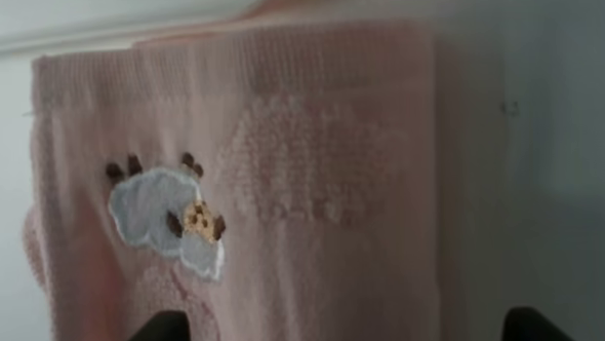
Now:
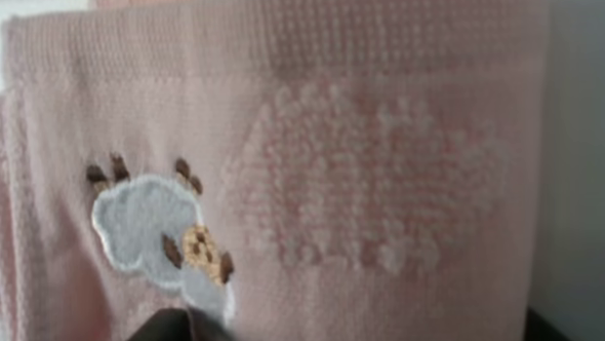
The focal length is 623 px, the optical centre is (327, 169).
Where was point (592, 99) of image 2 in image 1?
[469, 108]
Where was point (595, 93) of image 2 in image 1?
[471, 104]
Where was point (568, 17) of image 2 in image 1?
[450, 51]
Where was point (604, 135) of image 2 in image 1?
[479, 133]
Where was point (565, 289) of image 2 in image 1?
[465, 248]
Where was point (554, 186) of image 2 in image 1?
[451, 172]
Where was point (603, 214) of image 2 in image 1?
[483, 190]
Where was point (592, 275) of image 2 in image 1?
[480, 236]
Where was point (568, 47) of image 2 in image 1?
[452, 72]
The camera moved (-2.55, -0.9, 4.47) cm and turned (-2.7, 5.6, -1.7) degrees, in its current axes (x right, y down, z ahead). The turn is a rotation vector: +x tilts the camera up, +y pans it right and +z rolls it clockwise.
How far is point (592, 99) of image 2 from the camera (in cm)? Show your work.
In image 1: (469, 108)
Lens distortion: small
With the camera's turn undone = (469, 108) rotated by (2.7, -5.6, 1.7) degrees = (409, 83)
Parallax in x = 409 - 592 = -183 px
Pixels from centre = 409 - 327 = 82 px
Depth = (focal length · move right - pixels from centre · move ahead) / parallax = (623 · (-2.55) - 82 · 4.47) / (-183) = (-1588.65 - 366.54) / (-183) = -1955.19 / (-183) = 10.7 cm
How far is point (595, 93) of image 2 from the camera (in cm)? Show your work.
In image 1: (471, 104)
Lens distortion: small
With the camera's turn undone = (471, 104) rotated by (2.7, -5.6, 1.7) degrees = (411, 79)
Parallax in x = 411 - 595 = -184 px
Pixels from centre = 411 - 327 = 84 px
Depth = (focal length · move right - pixels from centre · move ahead) / parallax = (623 · (-2.55) - 84 · 4.47) / (-184) = (-1588.65 - 375.48) / (-184) = -1964.13 / (-184) = 10.7 cm
